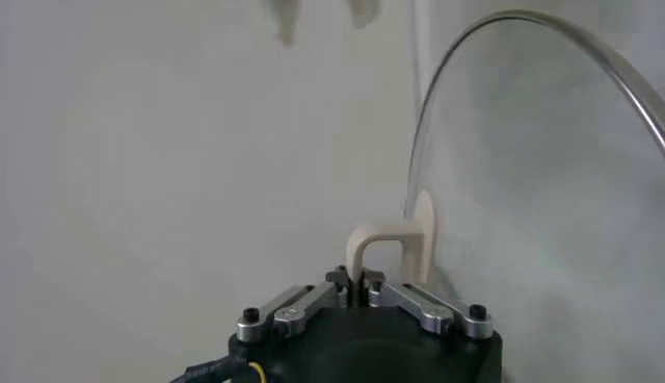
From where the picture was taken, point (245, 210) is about 0.614 m away.
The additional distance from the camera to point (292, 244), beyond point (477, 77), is 0.279 m.
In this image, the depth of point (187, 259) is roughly 0.637 m.
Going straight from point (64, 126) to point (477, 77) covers 0.616 m.
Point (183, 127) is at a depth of 0.562 m.
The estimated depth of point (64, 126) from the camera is 0.545 m.
